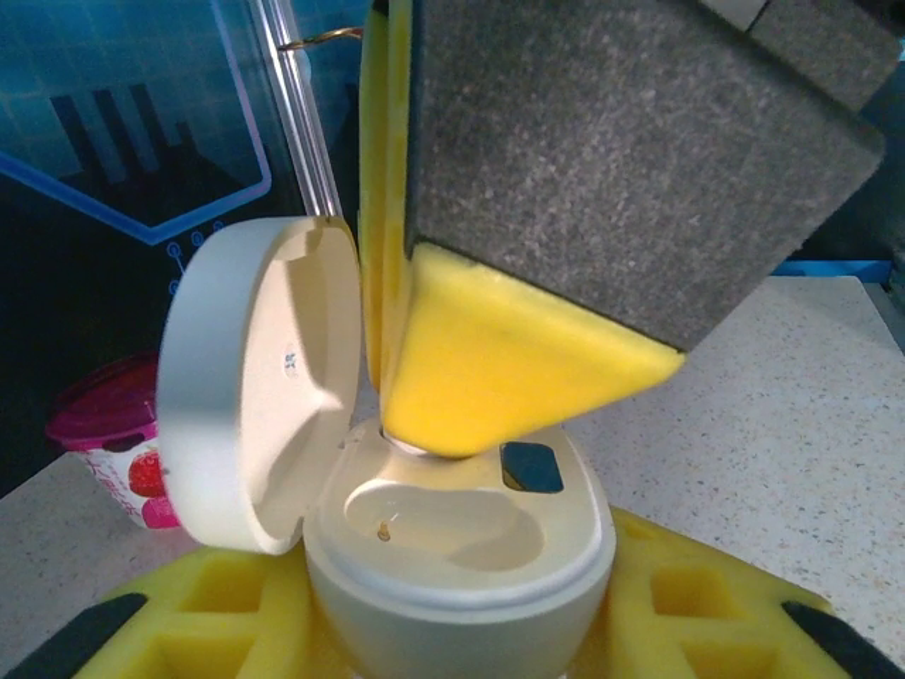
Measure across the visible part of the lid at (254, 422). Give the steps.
True size: about 3.6 cm
Edges: (246, 549), (269, 219)
Apparent size = sqrt((269 - 246)^2 + (549 - 219)^2) = 331 px
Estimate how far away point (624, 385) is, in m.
0.062
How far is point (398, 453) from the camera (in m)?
0.081
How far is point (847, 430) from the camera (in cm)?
38.2
